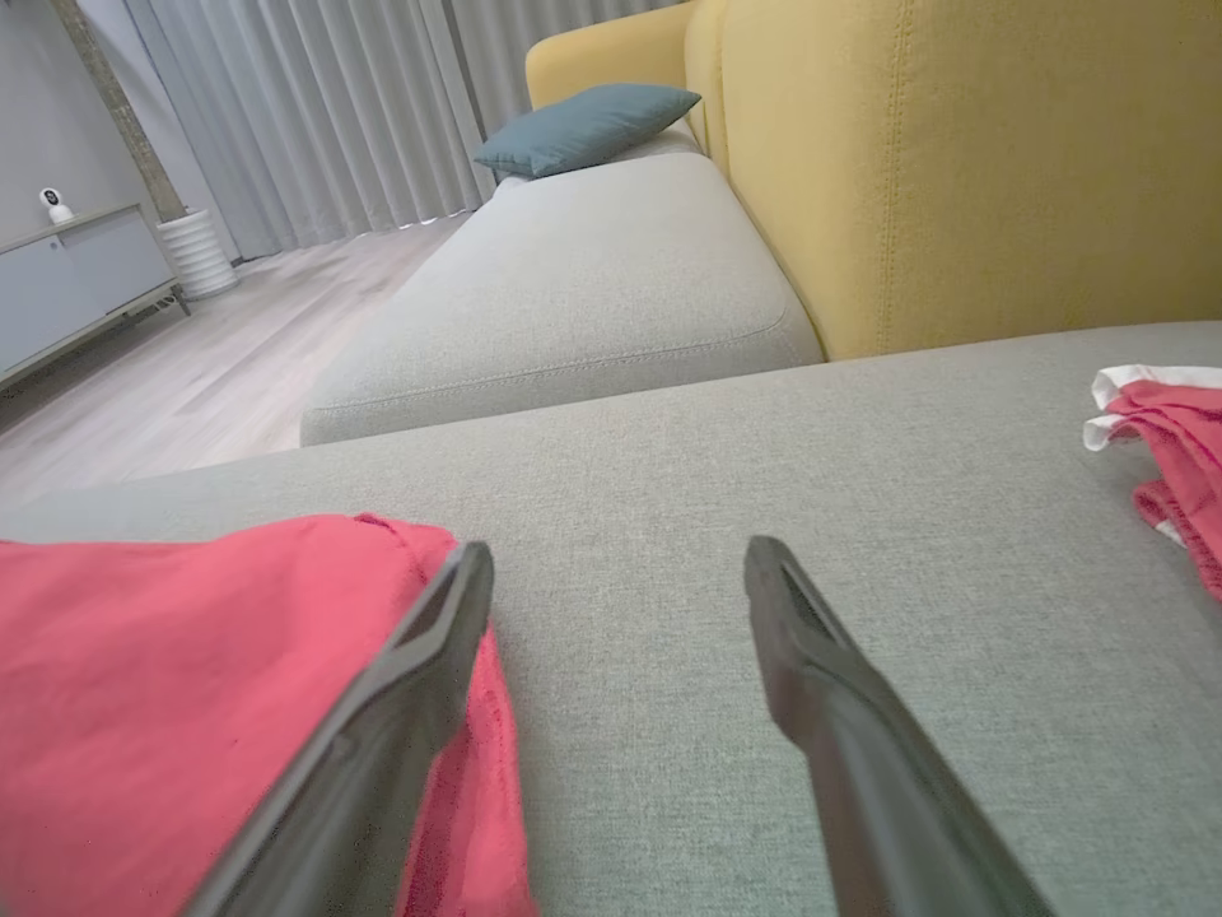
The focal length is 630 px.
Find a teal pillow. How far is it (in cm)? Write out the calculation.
Pixel: (577, 131)
Opposite edges: (492, 167), (684, 89)
Size in pixels = √((684 - 492)² + (167 - 89)²) = 207 px
Physical size ≈ 52.9 cm
Distance = focal length · physical size / size in pixels = 630 · 52.9 / 207 = 161.0 cm
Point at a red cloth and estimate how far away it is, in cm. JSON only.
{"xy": [79, 689], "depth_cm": 17.9}
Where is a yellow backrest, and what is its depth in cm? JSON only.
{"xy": [996, 161], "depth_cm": 43.3}
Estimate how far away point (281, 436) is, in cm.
147.2
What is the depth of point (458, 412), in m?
0.630
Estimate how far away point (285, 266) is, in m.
3.279
